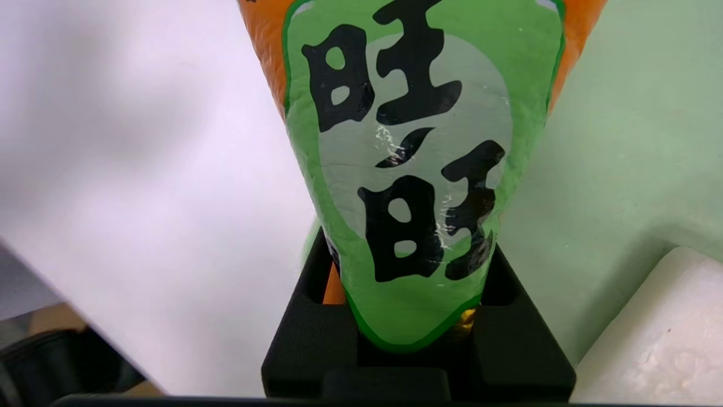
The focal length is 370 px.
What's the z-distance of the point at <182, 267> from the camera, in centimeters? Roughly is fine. 29
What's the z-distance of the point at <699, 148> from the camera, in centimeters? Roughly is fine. 16
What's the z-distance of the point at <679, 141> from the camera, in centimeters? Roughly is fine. 16
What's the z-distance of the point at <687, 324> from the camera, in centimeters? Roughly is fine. 14
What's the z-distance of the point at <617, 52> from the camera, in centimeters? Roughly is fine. 17
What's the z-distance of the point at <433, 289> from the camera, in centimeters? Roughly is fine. 7
